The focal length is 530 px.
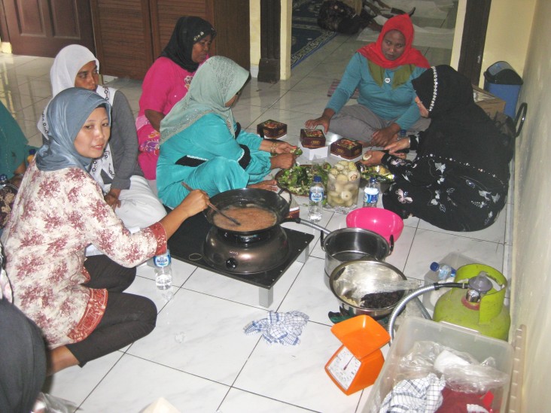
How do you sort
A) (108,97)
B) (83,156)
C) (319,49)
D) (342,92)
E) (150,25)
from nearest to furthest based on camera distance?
(83,156), (108,97), (342,92), (150,25), (319,49)

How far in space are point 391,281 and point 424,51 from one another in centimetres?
462

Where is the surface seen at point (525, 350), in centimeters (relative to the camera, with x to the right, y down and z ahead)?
(84, 49, 179)

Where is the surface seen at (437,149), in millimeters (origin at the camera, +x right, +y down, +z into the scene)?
(876, -309, 2881)

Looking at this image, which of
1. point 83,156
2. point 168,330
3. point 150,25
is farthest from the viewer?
point 150,25

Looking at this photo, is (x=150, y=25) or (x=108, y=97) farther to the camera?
(x=150, y=25)

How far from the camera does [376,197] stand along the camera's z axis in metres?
3.04

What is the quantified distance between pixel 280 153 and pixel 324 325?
1.34 metres

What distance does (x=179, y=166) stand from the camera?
2955 mm

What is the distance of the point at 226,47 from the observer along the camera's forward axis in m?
4.91

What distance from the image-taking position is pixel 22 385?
107cm

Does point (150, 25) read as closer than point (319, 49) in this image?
Yes

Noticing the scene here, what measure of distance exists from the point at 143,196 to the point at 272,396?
4.36ft

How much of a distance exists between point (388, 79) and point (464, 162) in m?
1.24

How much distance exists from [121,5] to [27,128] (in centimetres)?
153

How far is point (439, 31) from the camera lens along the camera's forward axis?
6969 mm

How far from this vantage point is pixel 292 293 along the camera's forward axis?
2.54 metres

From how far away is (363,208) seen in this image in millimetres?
2871

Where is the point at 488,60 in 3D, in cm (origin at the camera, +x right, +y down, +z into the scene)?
(180, -123, 450)

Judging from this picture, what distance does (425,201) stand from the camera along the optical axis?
2.97 m

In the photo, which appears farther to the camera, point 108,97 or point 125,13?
point 125,13

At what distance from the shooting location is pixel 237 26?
5.02 m

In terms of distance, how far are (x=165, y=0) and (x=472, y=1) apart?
8.67 feet
